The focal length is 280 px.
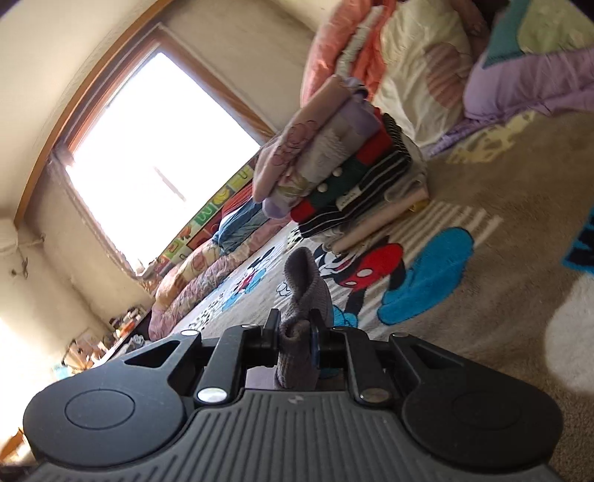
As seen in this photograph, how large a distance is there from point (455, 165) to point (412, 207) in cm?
9.9

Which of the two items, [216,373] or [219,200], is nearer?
[216,373]

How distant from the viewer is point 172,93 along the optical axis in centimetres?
168.0

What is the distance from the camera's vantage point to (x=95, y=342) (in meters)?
1.874

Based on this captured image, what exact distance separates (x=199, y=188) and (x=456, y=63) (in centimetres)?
176.8

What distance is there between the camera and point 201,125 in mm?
1755

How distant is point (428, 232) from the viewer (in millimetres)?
264

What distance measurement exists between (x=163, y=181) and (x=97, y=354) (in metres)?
1.475

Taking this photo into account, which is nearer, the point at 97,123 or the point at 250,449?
the point at 250,449

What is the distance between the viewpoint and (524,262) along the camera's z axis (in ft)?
0.432

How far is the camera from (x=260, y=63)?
1.556 meters

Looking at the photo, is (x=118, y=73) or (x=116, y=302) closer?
(x=118, y=73)

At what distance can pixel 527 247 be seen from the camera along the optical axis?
13.6 cm

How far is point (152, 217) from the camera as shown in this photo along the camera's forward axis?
187.4 cm

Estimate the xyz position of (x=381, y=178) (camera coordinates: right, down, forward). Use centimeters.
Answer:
(11.0, -9.0, 32.7)

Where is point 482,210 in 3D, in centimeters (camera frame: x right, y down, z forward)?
(17.3, -3.6, 20.9)

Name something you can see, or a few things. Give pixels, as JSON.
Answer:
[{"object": "bright window", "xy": [156, 156]}]

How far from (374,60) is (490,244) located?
2.187ft
